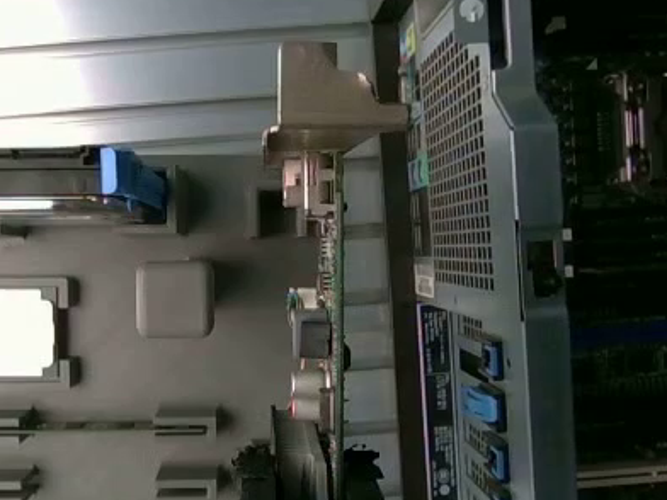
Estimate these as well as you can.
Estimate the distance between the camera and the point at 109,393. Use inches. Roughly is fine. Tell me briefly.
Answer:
Depth: 15 inches.
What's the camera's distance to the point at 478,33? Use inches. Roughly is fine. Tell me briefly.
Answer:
About 10 inches.
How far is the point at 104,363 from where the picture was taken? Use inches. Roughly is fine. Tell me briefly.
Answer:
About 15 inches from the camera.
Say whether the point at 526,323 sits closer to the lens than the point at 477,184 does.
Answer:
yes
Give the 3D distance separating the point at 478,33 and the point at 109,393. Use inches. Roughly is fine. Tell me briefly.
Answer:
About 11 inches.
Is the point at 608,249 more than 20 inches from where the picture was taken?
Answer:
no
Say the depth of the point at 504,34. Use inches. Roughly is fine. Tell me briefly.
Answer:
The depth is 10 inches.
